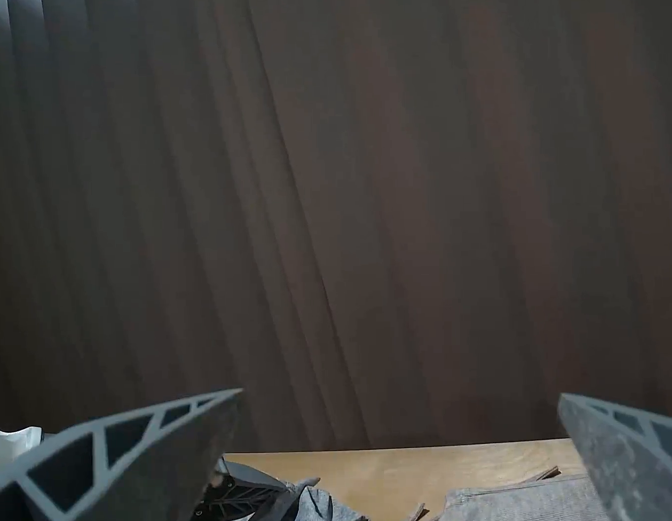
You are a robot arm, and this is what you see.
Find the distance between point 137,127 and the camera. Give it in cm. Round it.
137 centimetres

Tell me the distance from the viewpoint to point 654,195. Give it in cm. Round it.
78 centimetres

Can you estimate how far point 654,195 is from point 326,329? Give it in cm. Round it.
78 centimetres

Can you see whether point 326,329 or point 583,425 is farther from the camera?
point 326,329

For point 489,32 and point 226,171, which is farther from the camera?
point 226,171

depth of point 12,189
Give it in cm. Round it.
176 centimetres

